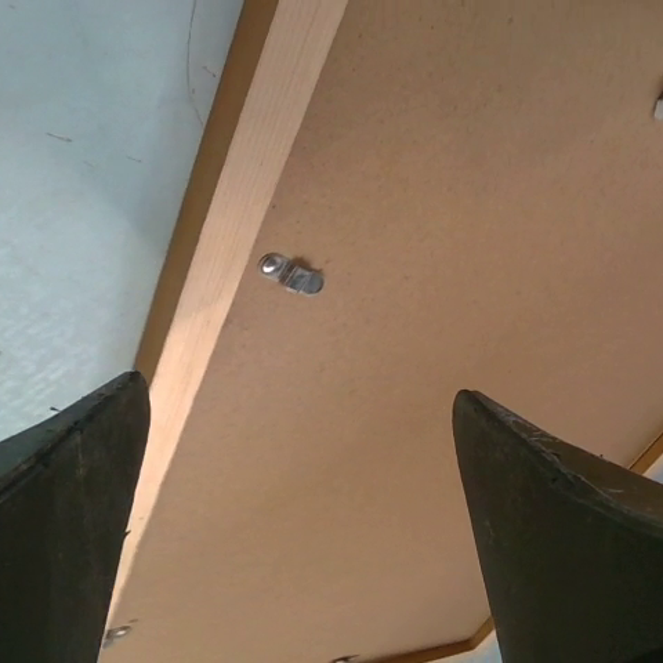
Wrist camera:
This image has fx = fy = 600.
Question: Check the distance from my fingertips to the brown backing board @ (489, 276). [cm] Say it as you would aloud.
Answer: Ten centimetres.

